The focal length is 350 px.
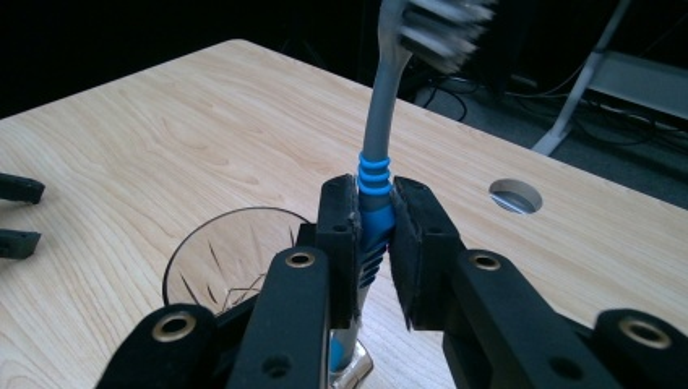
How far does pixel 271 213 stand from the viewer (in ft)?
0.634

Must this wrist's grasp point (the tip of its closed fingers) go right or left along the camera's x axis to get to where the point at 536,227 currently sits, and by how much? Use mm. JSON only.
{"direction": "right", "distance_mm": 165}

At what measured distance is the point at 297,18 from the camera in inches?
56.99

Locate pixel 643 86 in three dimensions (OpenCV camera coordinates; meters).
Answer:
(1.087, -0.390, 1.268)

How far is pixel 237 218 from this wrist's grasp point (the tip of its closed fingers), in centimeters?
10.4

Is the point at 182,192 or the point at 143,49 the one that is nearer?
the point at 182,192

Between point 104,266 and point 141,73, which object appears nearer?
point 104,266

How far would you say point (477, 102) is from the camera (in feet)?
5.959

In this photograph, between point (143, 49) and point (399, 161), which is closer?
point (399, 161)

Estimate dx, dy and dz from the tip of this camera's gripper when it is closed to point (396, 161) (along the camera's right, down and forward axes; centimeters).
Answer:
(4.9, -4.3, 27.3)

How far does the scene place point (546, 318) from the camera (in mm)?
56

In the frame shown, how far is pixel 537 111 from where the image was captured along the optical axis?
5.753 feet

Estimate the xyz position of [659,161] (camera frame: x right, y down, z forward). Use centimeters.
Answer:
(133.8, -14.0, 148.1)

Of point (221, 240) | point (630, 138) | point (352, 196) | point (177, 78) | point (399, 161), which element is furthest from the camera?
point (630, 138)

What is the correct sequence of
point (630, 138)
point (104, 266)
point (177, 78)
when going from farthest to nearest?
point (630, 138) → point (177, 78) → point (104, 266)

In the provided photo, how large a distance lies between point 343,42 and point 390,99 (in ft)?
5.182

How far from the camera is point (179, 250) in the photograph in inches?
6.76

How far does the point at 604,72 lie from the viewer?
4.313 ft

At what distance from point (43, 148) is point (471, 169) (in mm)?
485

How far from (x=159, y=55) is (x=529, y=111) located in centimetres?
164.0

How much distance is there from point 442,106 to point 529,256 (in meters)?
1.614

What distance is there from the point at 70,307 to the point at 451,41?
12.42 inches

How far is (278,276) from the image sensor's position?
0.220ft

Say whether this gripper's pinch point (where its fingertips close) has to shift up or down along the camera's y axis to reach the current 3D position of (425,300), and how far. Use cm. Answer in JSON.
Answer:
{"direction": "down", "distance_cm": 1.8}

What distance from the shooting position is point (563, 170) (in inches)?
14.75

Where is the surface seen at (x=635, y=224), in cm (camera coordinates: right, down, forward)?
(26.8, 2.8, 32.1)

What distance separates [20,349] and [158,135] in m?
0.254
